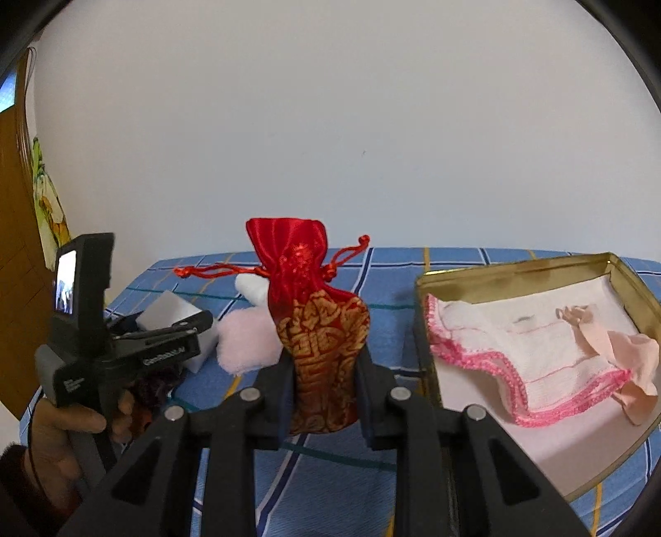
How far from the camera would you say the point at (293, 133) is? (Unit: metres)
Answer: From where the picture was taken, the point at (293, 133) is about 0.291 m away.
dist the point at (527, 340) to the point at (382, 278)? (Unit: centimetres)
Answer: The straight-line distance between the point at (527, 340) and the point at (382, 278) is 17.7 cm.
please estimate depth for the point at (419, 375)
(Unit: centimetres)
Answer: From the viewpoint of this photo, the point at (419, 375) is 17.9 cm away.
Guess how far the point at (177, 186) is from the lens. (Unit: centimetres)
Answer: In camera coordinates, the point at (177, 186) has a depth of 39.8 cm.
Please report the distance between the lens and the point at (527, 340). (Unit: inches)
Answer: Seen from the camera, the point at (527, 340) lies at a depth of 5.9 in.
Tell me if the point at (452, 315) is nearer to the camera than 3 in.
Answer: no
